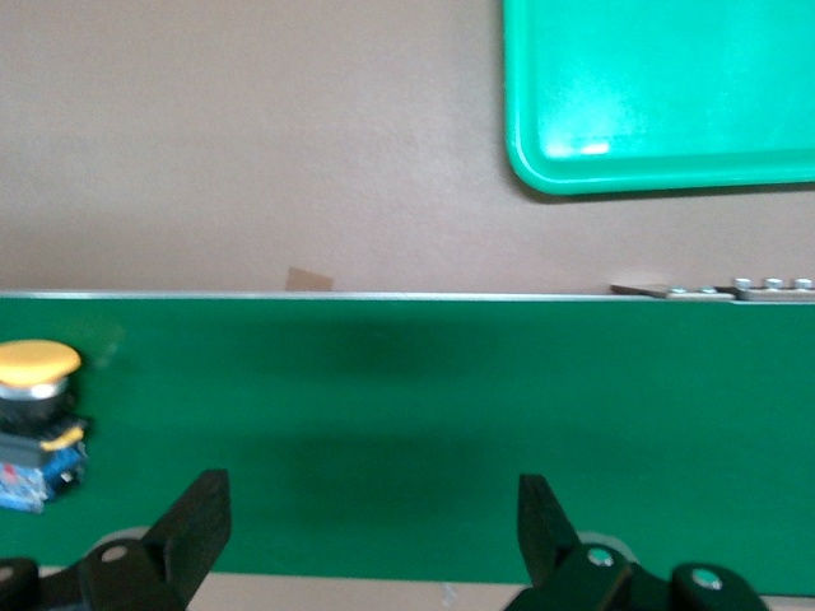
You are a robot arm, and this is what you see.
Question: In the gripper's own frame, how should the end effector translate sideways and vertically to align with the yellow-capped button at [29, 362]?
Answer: left by 16.9 cm, up by 2.6 cm

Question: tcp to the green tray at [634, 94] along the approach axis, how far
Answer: 14.3 cm

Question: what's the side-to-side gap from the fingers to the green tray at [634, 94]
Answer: right by 14.4 cm

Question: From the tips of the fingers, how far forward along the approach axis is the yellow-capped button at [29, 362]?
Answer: 7.2 cm

